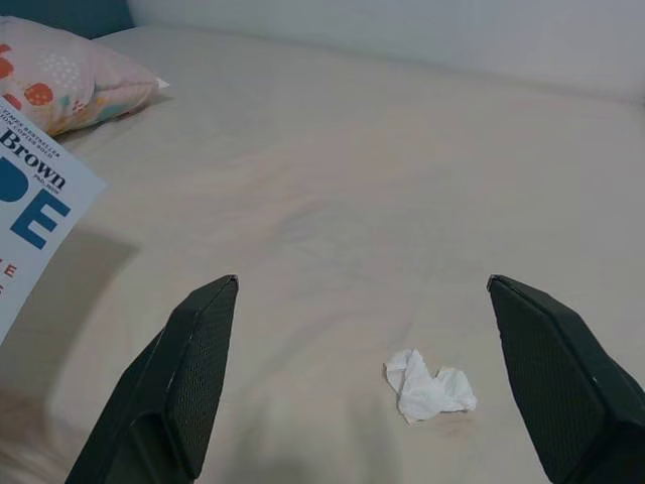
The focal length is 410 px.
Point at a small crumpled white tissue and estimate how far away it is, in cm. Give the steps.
Position in the image: (429, 386)
Endpoints: (396, 397), (460, 371)
Apparent size = √((460 - 396)² + (397 - 371)²) = 69 px
True size ≈ 5.5 cm
Depth = focal length · true size / apparent size = 410 · 5.5 / 69 = 32.7 cm
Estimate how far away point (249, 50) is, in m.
0.899
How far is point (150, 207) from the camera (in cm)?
50.2
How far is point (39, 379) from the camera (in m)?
0.335
